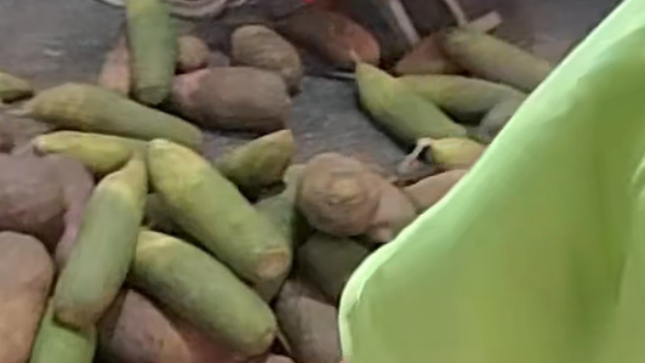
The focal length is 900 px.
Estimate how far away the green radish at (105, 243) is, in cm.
83.0
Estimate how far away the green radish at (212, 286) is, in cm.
83.0
